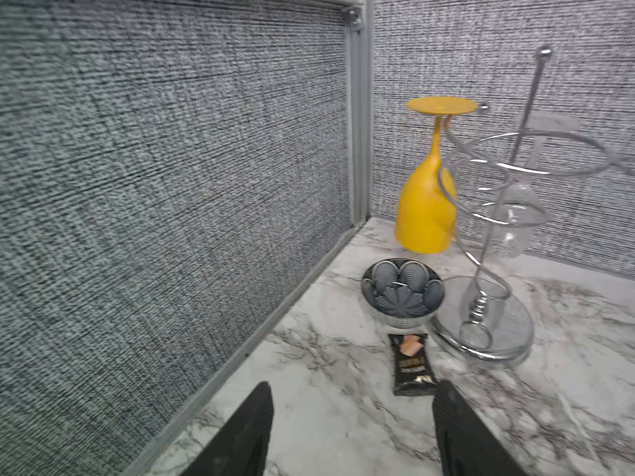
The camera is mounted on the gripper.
Input: Who's farther from the camera here, the spot at (276, 63) or the spot at (311, 238)?
Output: The spot at (311, 238).
Input: Who's farther from the camera here, the spot at (277, 330) or the spot at (288, 277)?
Output: The spot at (288, 277).
Input: Who's farther from the camera here, the spot at (436, 232) or the spot at (363, 51)?
Output: The spot at (363, 51).
Input: Work out how far the spot at (376, 220) is from the camera's viewpoint. Round it.
Output: 59 cm.
Input: Judging from the image, how far is the spot at (436, 232) from the spot at (376, 220)? Round it.
Output: 28 cm.
Input: How distant is the spot at (276, 63) from the spot at (288, 277)? Round it.
Output: 32 cm.
